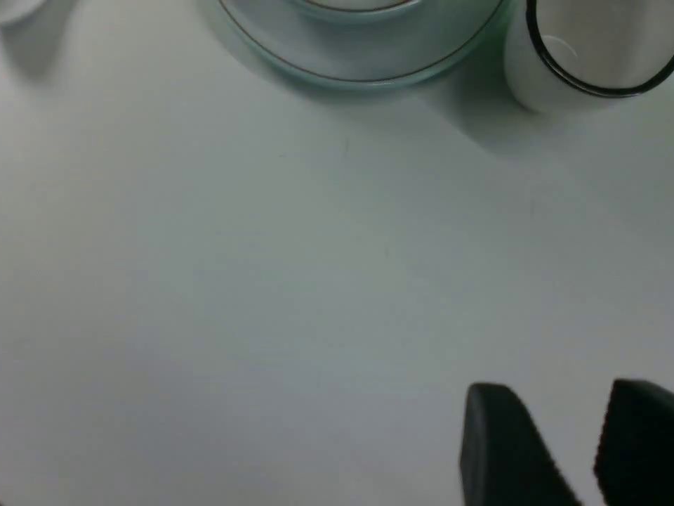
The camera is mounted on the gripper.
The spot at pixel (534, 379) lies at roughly 0.359 meters from the camera.
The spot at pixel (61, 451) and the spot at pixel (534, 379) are 0.261 meters apart.
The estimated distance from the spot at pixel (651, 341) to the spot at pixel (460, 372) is 0.112 meters.
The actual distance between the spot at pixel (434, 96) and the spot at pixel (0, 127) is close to 0.243 meters.
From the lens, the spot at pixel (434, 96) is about 0.372 meters away.
